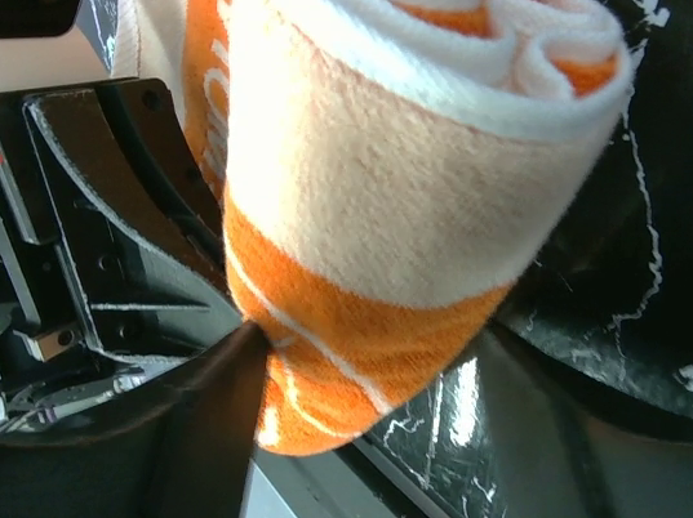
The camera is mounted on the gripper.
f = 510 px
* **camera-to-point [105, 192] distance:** 17.4cm
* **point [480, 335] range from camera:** 13.8cm
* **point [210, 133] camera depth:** 22.1cm
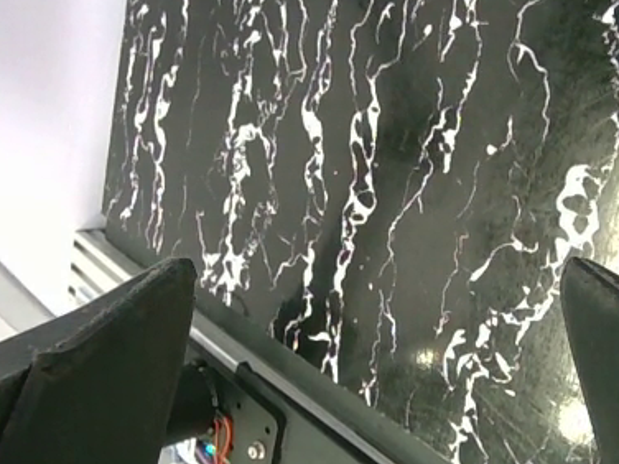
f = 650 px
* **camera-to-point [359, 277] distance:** 45.5cm
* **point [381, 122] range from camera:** 43.0cm
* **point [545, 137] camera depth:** 34.0cm
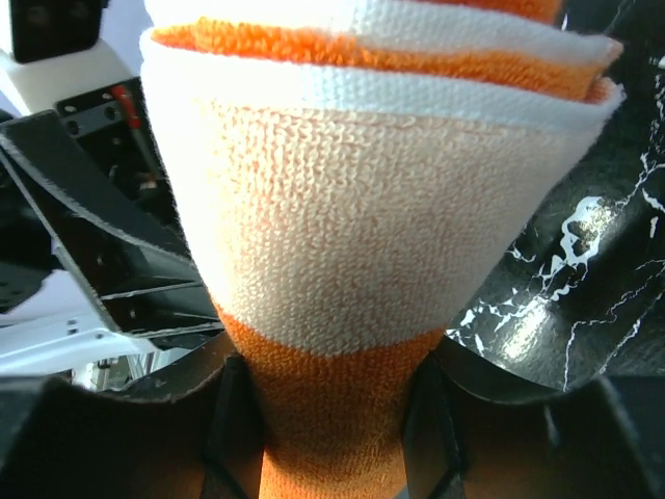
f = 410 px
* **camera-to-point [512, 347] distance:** 27.7cm
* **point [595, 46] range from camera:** 6.8cm
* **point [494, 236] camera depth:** 8.0cm
